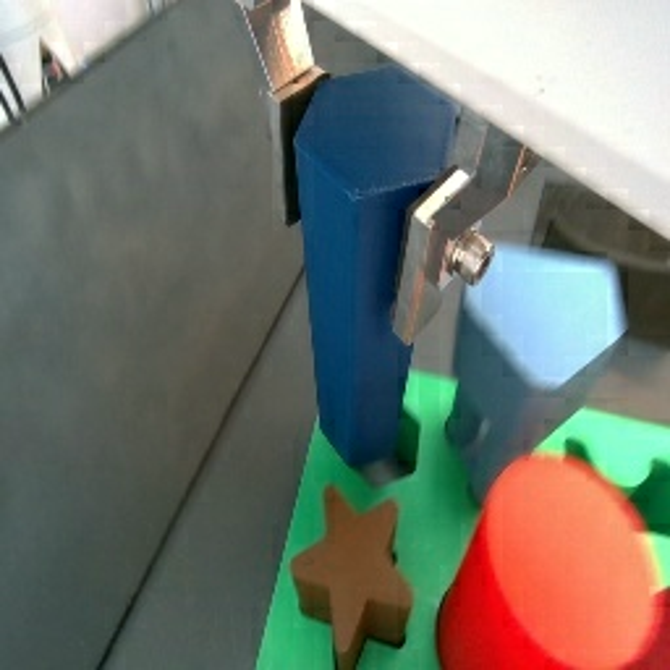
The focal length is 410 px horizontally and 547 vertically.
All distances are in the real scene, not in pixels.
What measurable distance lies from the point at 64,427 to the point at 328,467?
16.9 centimetres

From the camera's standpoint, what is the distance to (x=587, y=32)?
62mm

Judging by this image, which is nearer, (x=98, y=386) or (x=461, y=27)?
(x=461, y=27)

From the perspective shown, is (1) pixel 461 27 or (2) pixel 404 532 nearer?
(1) pixel 461 27

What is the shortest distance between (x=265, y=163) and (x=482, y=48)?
13.96 inches

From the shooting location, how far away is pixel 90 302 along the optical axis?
0.280 metres

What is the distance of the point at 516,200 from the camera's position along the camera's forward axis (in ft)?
1.493

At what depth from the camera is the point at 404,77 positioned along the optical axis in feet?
0.475

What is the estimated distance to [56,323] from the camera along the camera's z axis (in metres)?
0.265

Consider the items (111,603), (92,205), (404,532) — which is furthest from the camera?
(92,205)

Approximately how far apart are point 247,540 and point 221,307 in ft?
0.468

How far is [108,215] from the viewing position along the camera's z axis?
298mm

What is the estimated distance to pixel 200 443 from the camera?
31.5 centimetres

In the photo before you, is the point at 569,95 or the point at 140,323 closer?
the point at 569,95

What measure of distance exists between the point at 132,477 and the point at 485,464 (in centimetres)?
22.7

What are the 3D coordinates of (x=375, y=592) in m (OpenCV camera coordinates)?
(0.020, 0.080, 0.172)

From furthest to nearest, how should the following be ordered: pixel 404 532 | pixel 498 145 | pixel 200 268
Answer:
pixel 200 268, pixel 404 532, pixel 498 145

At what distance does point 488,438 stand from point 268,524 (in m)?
0.165

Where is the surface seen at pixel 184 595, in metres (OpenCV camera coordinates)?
(-0.095, 0.129, 0.272)

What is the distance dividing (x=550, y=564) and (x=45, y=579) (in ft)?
0.876

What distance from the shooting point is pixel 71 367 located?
0.874 ft

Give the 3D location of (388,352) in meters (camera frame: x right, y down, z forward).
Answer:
(0.025, 0.004, 0.169)

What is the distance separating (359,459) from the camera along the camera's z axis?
224mm
